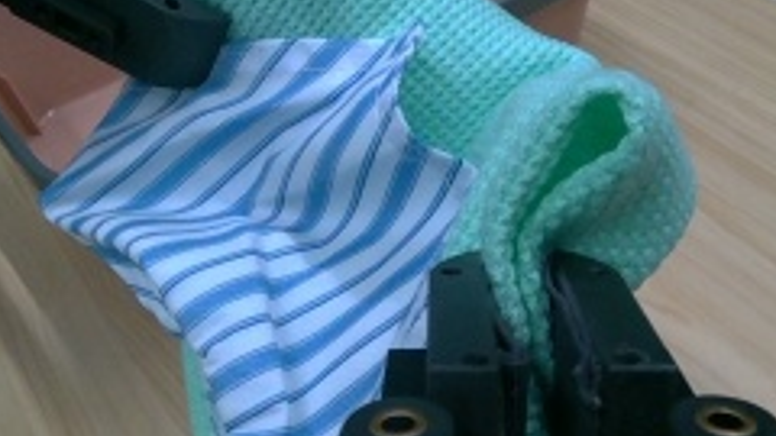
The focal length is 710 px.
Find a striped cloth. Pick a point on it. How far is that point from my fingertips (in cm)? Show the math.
Where the fingertips would meet: at (513, 302), depth ≈ 11.2 cm
Striped cloth: at (250, 188), depth ≈ 14.7 cm
Ahead = object depth − fingertip depth = 14.7 − 11.2 = 3.5 cm
Right of the fingertips ≈ -5.2 cm
Down from the fingertips ≈ -2.2 cm
Total distance = √(ahead² + right² + down²) = √(3.5² + (-5.2)² + (-2.2)²) = 6.6 cm
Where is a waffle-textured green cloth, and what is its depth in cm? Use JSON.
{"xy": [560, 127], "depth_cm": 9.6}
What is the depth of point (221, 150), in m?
0.15
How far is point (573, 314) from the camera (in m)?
0.09
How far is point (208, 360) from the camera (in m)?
0.12
